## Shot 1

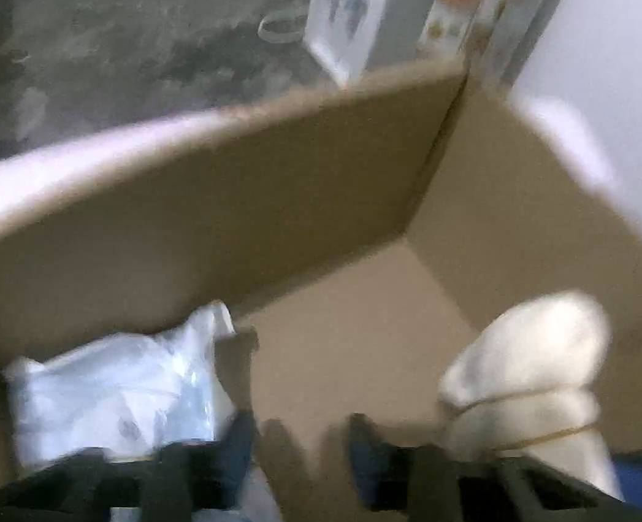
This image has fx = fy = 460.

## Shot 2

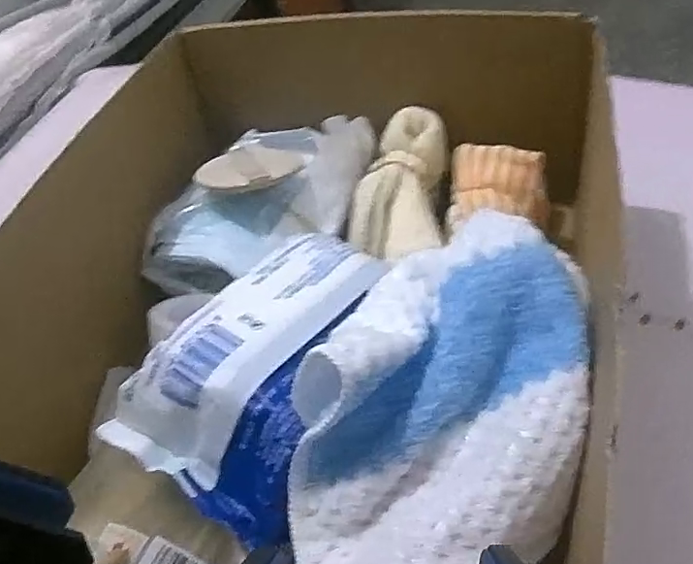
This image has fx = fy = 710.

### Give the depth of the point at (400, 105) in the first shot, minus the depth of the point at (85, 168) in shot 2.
-15.8 cm.

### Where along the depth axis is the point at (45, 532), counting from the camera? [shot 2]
Approximately 18.4 cm.

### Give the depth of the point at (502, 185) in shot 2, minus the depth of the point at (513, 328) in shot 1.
24.7 cm.

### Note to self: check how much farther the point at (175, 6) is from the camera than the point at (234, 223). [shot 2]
Approximately 49.1 cm.

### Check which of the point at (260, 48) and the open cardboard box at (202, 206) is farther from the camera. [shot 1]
The point at (260, 48).

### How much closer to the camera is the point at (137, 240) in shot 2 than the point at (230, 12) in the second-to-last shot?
79.8 cm.

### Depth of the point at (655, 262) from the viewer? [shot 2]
Approximately 32.4 cm.

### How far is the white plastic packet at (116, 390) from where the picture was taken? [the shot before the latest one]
Approximately 14.8 cm.

